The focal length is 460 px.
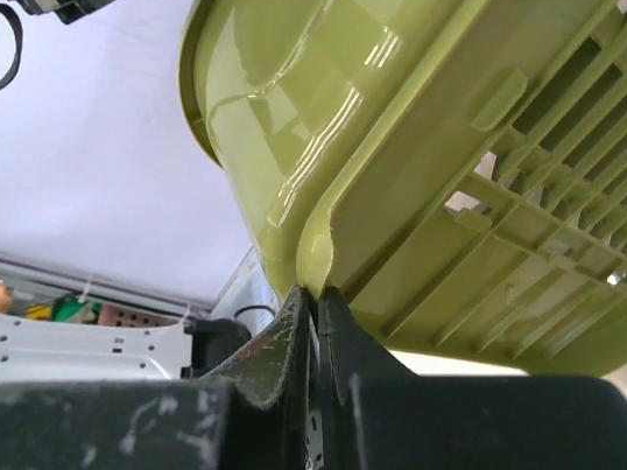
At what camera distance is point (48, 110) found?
23.16 inches

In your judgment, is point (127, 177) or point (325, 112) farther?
point (127, 177)

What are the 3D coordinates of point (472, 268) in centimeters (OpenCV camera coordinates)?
(6.6, 1.4, 18.6)

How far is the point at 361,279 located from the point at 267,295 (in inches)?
20.93

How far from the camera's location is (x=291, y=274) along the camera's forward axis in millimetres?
152

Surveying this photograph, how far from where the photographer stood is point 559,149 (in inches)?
6.35

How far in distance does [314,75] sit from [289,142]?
0.022m

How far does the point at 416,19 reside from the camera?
11.0 centimetres

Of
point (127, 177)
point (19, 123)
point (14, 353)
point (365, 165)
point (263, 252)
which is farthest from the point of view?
point (127, 177)

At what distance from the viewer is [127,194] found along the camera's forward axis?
69.1cm

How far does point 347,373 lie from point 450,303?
0.421 ft

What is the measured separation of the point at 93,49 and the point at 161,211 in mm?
255

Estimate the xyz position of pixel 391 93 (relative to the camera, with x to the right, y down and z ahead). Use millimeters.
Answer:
(21, -37, 120)

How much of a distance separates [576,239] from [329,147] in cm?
13.3

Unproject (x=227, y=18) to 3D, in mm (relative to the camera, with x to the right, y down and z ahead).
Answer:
(-36, -91, 192)

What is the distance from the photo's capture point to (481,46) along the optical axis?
124 millimetres

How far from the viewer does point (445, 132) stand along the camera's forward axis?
0.140 metres

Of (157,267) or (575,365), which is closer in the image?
(575,365)

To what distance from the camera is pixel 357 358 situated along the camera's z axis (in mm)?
87

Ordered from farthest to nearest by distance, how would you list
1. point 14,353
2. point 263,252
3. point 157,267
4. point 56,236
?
point 157,267
point 56,236
point 14,353
point 263,252

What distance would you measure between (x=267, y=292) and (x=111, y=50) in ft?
1.243

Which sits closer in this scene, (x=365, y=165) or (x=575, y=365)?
(x=365, y=165)

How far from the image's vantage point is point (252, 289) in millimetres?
746
